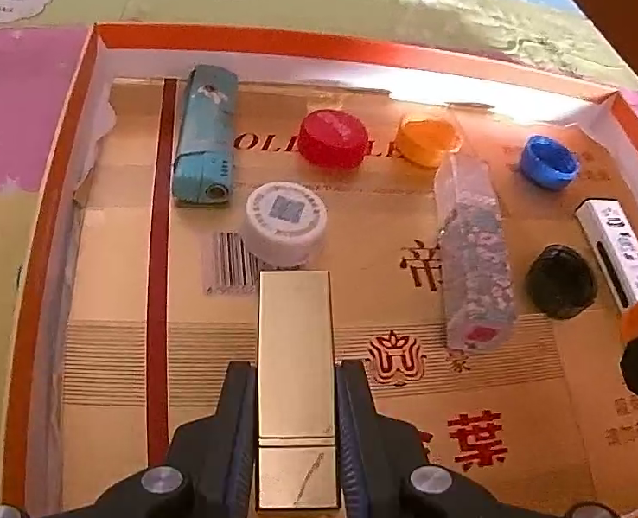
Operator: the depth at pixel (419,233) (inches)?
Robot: 8.2in
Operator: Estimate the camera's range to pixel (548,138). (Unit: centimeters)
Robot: 25.7cm
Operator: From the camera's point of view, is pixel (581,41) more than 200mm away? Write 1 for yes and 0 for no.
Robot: 1
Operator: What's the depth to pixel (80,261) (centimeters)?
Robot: 16.8cm
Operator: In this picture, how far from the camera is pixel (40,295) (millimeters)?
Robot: 142mm
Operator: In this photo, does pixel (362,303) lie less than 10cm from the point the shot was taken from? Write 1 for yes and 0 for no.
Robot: 0
